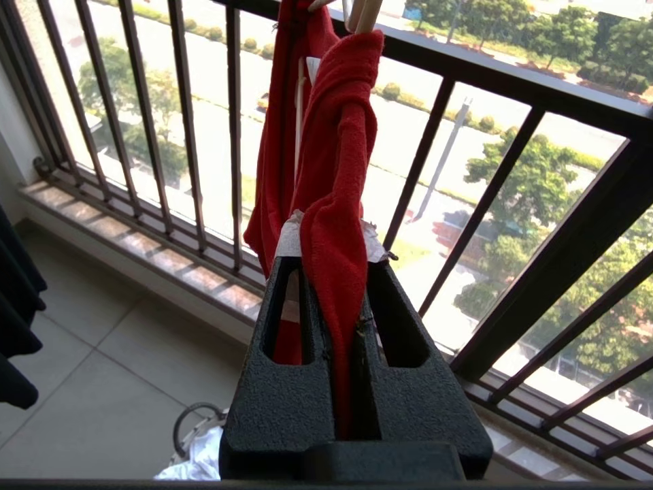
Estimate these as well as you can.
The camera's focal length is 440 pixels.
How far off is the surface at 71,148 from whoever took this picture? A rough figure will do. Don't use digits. one hundred thirty-five centimetres
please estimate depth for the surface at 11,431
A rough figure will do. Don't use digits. one hundred twenty centimetres
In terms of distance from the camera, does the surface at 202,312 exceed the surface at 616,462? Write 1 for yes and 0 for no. 1
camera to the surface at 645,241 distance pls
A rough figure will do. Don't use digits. seventy-one centimetres
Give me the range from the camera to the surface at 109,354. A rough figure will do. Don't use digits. one hundred thirty-seven centimetres
